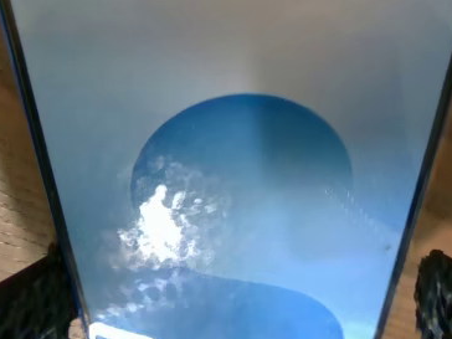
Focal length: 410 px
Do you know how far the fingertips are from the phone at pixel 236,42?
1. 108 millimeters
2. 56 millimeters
2
